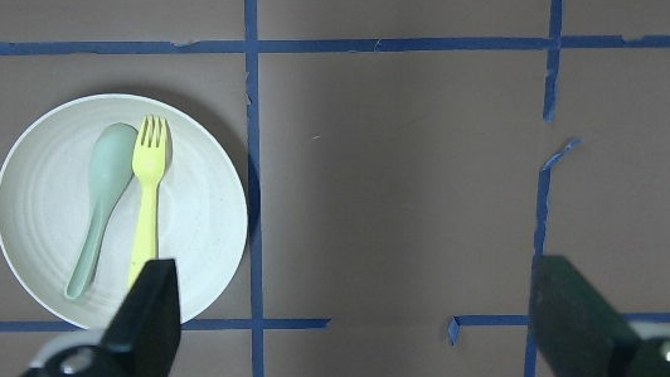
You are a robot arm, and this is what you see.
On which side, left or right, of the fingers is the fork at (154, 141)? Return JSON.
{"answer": "left"}
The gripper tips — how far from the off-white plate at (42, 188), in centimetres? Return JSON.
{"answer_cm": 39.5}
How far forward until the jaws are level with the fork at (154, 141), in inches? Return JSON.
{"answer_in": 11.9}
